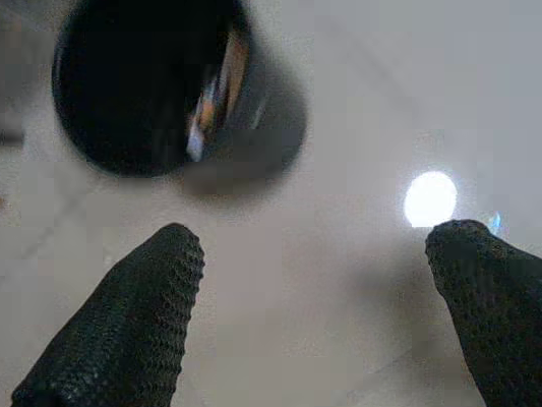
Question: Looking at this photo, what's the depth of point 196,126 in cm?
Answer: 61.1 centimeters.

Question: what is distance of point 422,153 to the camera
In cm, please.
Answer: 56.3 centimeters.

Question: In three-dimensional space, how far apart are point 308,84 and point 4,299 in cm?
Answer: 76.9 centimeters.

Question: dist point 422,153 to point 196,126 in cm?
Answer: 32.3 centimeters.

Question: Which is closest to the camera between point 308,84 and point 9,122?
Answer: Point 308,84.

